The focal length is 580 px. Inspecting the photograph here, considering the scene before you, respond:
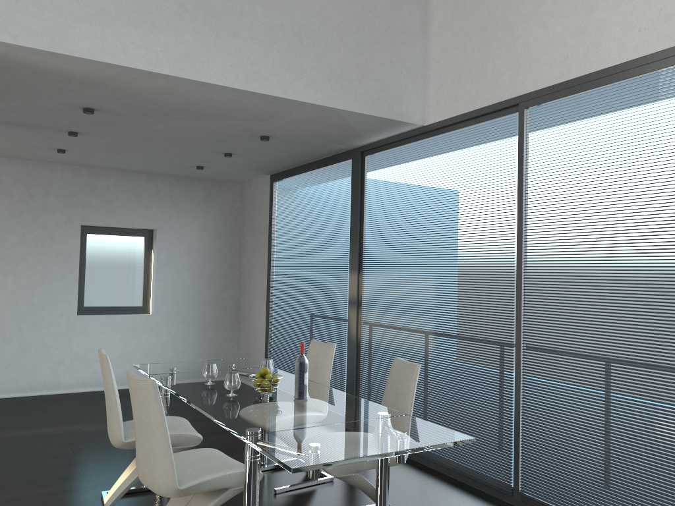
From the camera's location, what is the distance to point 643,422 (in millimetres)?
3096

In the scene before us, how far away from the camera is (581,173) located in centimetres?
349

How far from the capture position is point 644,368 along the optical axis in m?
3.09

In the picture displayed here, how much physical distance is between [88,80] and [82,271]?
3920mm

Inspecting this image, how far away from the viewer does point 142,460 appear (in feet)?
9.35

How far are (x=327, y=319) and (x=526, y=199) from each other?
2.74 meters

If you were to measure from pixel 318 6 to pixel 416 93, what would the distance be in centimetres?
103

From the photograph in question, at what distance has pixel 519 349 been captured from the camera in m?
3.82

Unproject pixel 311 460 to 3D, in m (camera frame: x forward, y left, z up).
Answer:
(2.29, 0.10, -0.81)

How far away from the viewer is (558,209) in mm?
3606

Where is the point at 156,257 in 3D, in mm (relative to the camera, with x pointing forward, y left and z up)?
(7460, 2309, -63)

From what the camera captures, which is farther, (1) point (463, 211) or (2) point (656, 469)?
(1) point (463, 211)

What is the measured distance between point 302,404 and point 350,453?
3.03 feet

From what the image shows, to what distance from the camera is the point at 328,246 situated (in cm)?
600

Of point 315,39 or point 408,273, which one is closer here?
point 315,39

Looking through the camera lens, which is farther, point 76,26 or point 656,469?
point 76,26

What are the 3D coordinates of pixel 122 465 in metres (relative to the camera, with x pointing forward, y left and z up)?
(4.38, 1.61, -1.59)

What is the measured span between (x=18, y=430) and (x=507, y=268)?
4.47m

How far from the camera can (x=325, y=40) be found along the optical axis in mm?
4280

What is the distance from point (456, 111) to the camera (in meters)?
4.44

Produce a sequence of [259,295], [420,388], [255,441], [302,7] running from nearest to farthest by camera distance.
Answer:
1. [255,441]
2. [302,7]
3. [420,388]
4. [259,295]

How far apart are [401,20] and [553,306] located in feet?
8.38

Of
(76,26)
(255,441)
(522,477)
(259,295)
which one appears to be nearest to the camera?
(255,441)
